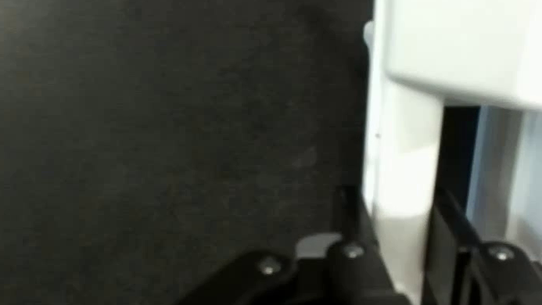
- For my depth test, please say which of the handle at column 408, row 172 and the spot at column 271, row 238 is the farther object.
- the spot at column 271, row 238
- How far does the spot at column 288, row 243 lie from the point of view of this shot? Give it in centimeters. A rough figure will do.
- 21 cm
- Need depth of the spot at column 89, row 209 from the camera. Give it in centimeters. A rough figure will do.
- 21 cm
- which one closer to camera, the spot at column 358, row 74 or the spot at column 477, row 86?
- the spot at column 477, row 86
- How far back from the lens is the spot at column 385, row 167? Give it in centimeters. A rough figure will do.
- 14 cm
